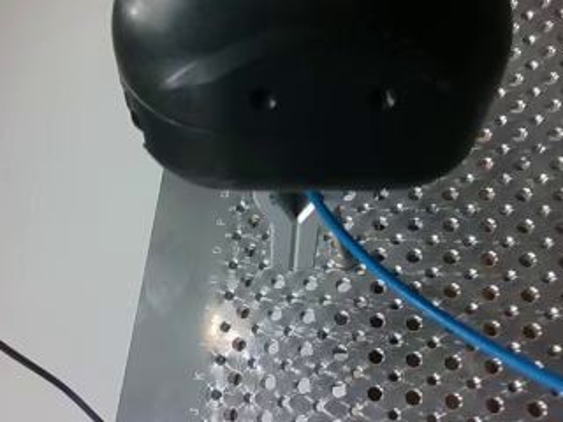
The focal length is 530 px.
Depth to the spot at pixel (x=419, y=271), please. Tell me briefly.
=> The spot at pixel (x=419, y=271) is at a depth of 317mm.
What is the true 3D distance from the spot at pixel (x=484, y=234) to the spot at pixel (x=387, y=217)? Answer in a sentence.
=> Between the spot at pixel (x=484, y=234) and the spot at pixel (x=387, y=217), the distance is 55mm.
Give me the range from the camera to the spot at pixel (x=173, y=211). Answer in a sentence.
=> Judging by eye, the spot at pixel (x=173, y=211) is 364mm from the camera.
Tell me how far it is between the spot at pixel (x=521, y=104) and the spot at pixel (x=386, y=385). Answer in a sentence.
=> Between the spot at pixel (x=521, y=104) and the spot at pixel (x=386, y=385), the distance is 192mm.
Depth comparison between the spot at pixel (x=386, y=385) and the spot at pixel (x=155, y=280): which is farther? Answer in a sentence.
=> Of the spot at pixel (x=386, y=385) and the spot at pixel (x=155, y=280), the camera is farther from the spot at pixel (x=155, y=280).
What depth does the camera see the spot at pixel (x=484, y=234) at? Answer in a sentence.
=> From the lens, the spot at pixel (x=484, y=234) is about 316mm away.
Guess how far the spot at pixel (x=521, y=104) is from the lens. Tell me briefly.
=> The depth of the spot at pixel (x=521, y=104) is 343mm.
